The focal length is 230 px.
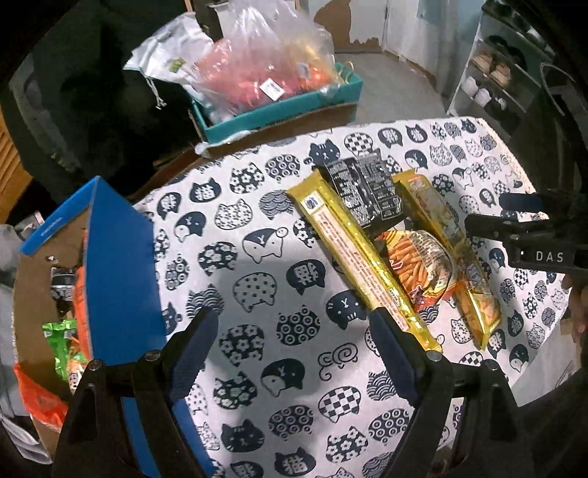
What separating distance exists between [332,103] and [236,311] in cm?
42.6

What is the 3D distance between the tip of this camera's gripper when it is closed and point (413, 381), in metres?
0.082

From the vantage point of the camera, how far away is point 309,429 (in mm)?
157

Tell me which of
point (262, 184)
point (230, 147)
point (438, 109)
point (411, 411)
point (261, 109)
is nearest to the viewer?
point (411, 411)

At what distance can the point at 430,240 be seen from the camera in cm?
18.0

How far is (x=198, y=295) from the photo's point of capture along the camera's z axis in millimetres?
202

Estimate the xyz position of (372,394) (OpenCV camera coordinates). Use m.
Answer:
(0.076, 0.140, 0.172)

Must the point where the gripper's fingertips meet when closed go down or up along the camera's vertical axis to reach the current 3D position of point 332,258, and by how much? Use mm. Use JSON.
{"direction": "up", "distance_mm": 24}

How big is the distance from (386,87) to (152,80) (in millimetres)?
1179

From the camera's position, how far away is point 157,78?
0.913ft

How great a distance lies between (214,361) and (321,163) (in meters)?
0.249

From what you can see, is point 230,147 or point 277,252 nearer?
point 277,252

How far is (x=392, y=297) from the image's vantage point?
17.5cm

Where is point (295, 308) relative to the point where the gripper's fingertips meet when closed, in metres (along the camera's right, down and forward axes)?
(0.003, 0.022, 0.078)

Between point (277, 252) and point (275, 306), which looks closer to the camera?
point (275, 306)

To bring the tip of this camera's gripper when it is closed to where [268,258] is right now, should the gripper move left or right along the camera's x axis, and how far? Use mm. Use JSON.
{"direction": "left", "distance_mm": 25}

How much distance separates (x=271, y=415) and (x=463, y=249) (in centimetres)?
25.5

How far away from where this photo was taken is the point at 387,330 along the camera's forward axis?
89mm

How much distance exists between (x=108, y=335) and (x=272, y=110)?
402mm

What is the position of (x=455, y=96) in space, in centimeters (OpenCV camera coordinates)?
(84.3, -78.2, 73.4)

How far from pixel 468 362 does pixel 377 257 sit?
0.165 metres

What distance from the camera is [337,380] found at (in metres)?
0.182

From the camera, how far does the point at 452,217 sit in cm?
20.8

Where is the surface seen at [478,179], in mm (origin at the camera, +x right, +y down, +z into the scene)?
(293, -107, 254)

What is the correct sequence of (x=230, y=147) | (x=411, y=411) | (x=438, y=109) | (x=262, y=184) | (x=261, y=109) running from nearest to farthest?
(x=411, y=411), (x=262, y=184), (x=261, y=109), (x=230, y=147), (x=438, y=109)

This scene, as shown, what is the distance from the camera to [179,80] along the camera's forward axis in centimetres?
31.2

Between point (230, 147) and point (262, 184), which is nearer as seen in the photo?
point (262, 184)
